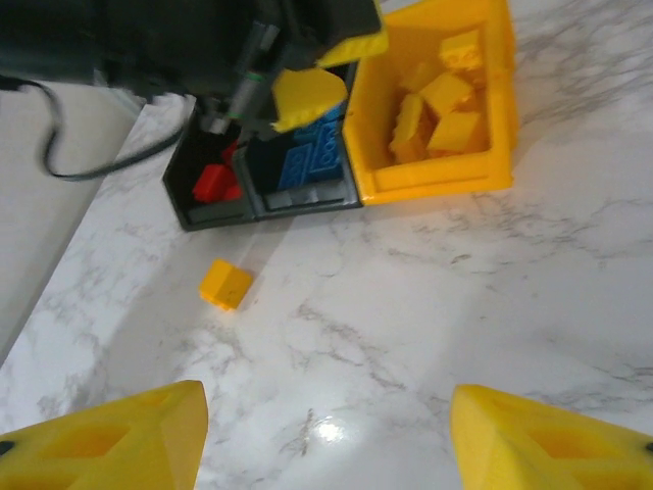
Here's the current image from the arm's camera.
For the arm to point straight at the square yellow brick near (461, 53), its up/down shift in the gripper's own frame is eight centimetres up.
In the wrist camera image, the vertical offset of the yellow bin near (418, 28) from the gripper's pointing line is ten centimetres up.
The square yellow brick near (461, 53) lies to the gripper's right.
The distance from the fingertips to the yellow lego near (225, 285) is thirty-two centimetres.
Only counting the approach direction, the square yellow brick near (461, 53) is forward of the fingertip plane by thirty-two centimetres.
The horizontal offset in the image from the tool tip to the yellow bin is eight centimetres right.
